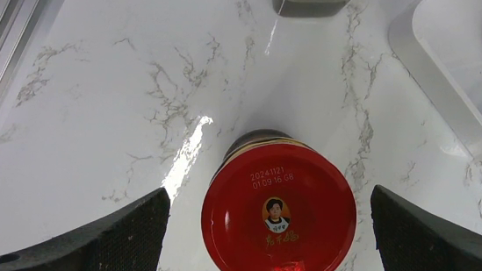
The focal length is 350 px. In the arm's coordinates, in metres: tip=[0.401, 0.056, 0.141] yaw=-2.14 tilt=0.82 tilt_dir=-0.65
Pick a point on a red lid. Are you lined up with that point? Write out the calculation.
Red lid: at (279, 249)
Where the gripper would land, going straight down: (267, 195)
Gap right in the picture ≈ 0.004 m
Gap up in the picture ≈ -0.021 m
Picture right, in the arm's axes = (cos(yaw), sin(yaw)) = (cos(-2.14), sin(-2.14)) = (-0.539, -0.842)
Picture up, in the arm's axes = (-sin(yaw), cos(yaw)) = (0.842, -0.539)
Move = gap right × picture right + gap up × picture up = 0.004 × (-0.539, -0.842) + (-0.021) × (0.842, -0.539) = (-0.020, 0.008) m
Target = tip + move = (0.401, 0.056) + (-0.020, 0.008) = (0.381, 0.064) m
Distance to move = √((-0.020)² + 0.008²) = 0.022 m
Lined up (within 0.02 m)? 0.022 ≥ 0.02, so no
